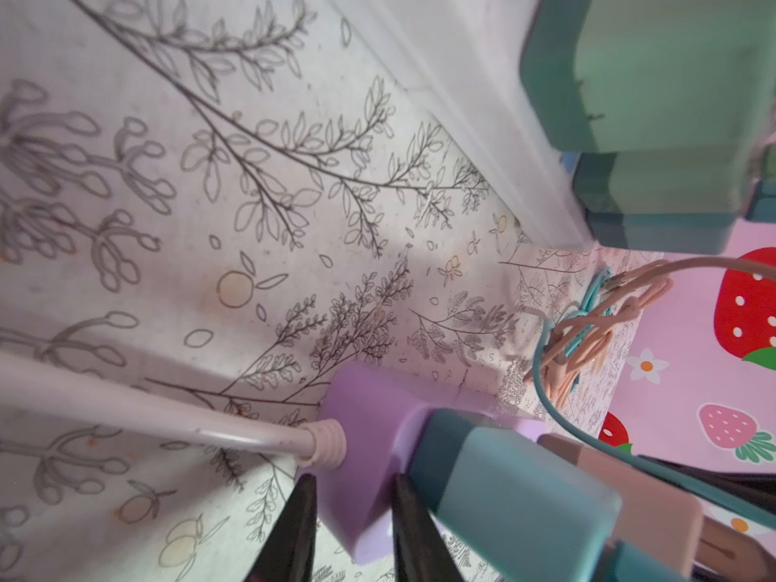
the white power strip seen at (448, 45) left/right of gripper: Right
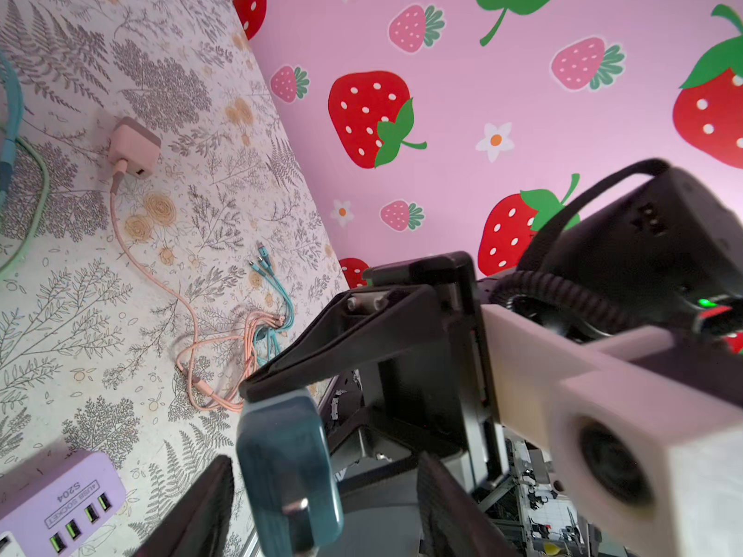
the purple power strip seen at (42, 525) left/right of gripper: Left
